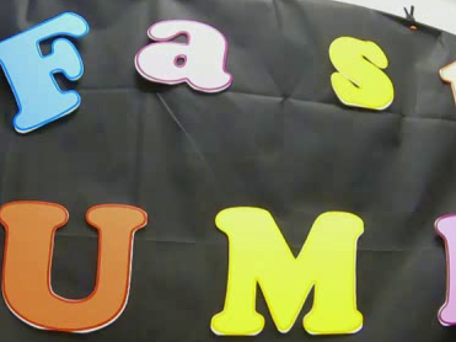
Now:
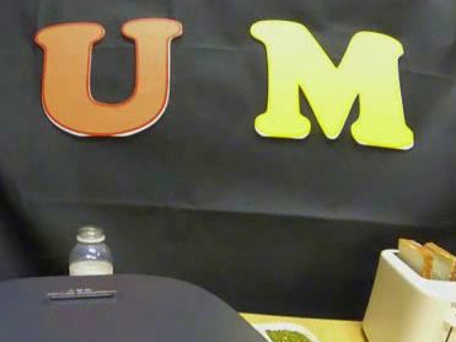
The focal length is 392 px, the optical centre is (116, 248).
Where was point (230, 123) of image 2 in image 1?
[186, 322]
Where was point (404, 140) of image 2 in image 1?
[354, 324]
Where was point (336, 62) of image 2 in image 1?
[295, 251]
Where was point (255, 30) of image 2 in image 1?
[219, 219]
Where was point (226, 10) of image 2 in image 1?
[193, 193]
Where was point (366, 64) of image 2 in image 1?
[325, 251]
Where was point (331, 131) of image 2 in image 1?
[284, 325]
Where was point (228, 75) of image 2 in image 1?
[188, 271]
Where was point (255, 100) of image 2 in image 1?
[212, 298]
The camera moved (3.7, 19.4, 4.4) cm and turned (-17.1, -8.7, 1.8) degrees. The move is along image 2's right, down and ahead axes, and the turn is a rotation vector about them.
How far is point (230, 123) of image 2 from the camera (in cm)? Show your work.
In image 1: (186, 322)
Lens distortion: too large to triangulate
Estimated depth ≈ 66.7 cm
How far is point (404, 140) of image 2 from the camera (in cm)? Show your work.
In image 1: (354, 324)
Lens distortion: too large to triangulate
Estimated depth ≈ 57.6 cm
